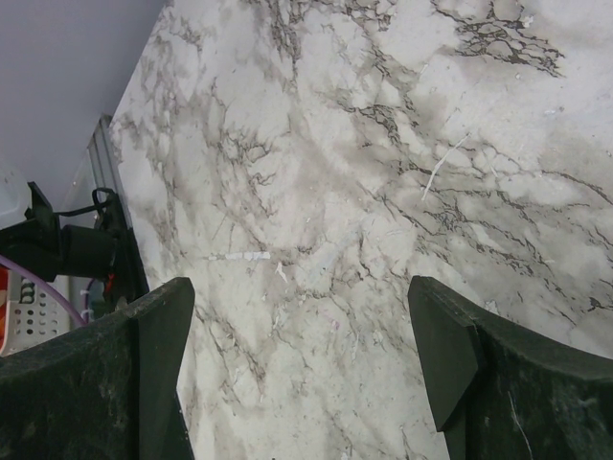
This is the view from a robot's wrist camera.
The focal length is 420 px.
The surface at (x=52, y=259) lies at a distance from the surface at (x=444, y=409) of about 48.7 centimetres.
In this photo, of the surface at (x=444, y=409) and the surface at (x=535, y=138), the one closer to the camera is the surface at (x=444, y=409).
The depth of the surface at (x=94, y=28) is 61.5 centimetres.
Of the surface at (x=52, y=259) and the surface at (x=468, y=181), the one farther from the camera is the surface at (x=52, y=259).
The surface at (x=274, y=310) lies at roughly 30.8 centimetres from the camera.
